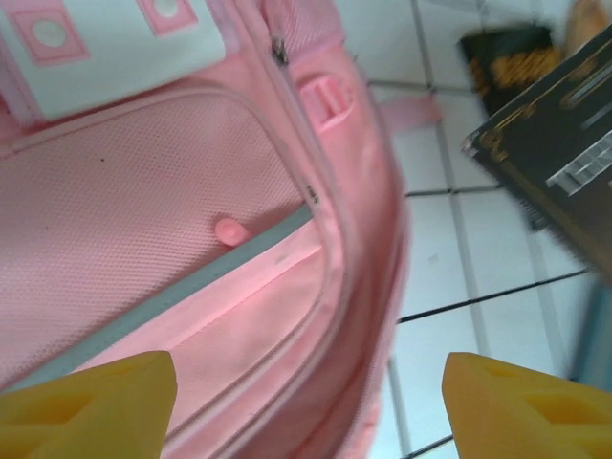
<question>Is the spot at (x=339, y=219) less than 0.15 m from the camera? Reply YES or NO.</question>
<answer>NO</answer>
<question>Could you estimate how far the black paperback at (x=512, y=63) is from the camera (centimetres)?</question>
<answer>39.4</answer>
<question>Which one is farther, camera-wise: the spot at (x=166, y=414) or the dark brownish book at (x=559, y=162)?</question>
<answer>dark brownish book at (x=559, y=162)</answer>
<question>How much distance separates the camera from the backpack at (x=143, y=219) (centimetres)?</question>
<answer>18.6</answer>
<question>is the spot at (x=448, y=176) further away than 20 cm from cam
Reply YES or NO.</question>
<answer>YES</answer>
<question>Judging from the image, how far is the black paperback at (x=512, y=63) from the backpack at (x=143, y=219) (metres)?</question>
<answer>0.401</answer>
